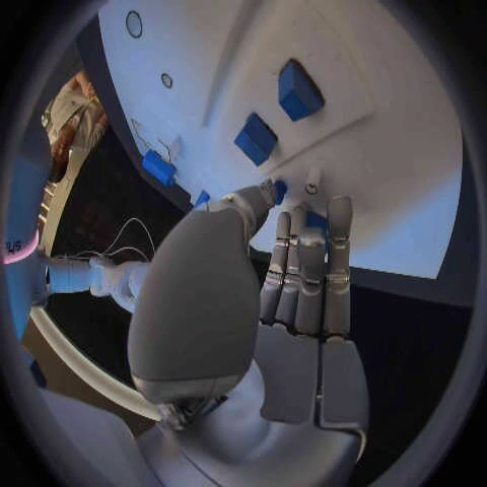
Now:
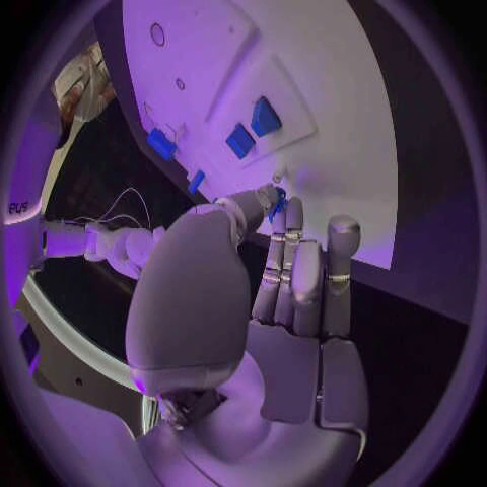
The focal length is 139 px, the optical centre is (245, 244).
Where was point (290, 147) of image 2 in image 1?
[331, 140]
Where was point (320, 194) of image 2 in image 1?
[366, 202]
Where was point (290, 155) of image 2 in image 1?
[330, 152]
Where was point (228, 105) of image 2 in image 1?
[234, 88]
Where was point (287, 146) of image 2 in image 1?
[326, 139]
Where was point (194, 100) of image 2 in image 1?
[186, 98]
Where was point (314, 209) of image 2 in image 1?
[354, 222]
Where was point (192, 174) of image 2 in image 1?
[195, 196]
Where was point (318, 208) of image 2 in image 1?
[360, 220]
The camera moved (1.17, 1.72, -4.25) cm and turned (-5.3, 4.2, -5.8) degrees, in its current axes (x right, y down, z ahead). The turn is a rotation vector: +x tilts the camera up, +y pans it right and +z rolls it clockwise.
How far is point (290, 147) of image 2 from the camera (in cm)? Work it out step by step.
Same point in image 1: (331, 140)
Lens distortion: too large to triangulate
Depth by eye ≈ 10.5 cm
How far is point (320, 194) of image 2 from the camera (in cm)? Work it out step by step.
Same point in image 1: (366, 202)
Lens distortion: too large to triangulate
Depth by eye ≈ 12.5 cm
